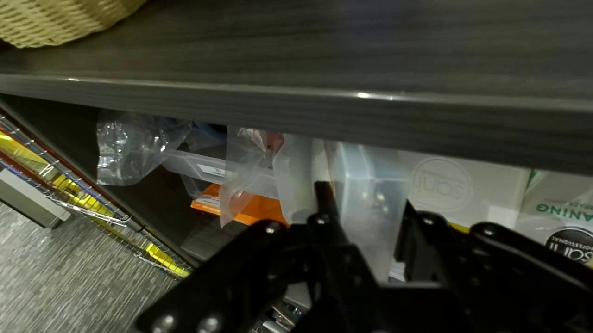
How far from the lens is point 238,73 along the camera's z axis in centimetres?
15.5

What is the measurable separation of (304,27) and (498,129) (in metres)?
0.10

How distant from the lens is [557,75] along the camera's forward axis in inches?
3.69

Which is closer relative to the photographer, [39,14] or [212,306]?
[212,306]

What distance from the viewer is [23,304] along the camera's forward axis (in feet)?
8.38

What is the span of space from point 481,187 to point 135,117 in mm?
409

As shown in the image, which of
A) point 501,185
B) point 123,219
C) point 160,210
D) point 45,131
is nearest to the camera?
point 501,185

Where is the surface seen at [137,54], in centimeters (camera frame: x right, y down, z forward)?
(-10.3, -7.3, 22.0)

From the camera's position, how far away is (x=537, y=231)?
0.26 m

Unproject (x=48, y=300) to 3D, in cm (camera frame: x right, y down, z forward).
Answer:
(-182.5, 98.8, 250.4)

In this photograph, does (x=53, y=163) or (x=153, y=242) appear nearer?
(x=53, y=163)

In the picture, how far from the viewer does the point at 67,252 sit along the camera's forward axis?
2795 mm

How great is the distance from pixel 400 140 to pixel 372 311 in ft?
0.21

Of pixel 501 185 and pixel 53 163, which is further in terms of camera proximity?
pixel 53 163

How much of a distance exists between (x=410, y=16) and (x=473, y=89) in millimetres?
56

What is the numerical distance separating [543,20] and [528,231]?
0.667 ft

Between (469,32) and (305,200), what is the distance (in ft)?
0.84

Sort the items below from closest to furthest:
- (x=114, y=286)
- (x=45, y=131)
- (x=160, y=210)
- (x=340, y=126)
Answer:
1. (x=340, y=126)
2. (x=45, y=131)
3. (x=160, y=210)
4. (x=114, y=286)

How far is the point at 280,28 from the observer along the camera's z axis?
17.3 cm

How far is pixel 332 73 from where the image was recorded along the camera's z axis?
5.11 inches

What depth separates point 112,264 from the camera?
2.53m

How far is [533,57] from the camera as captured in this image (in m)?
0.10

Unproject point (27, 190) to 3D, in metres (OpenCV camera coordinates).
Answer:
(-2.237, 0.199, 2.825)
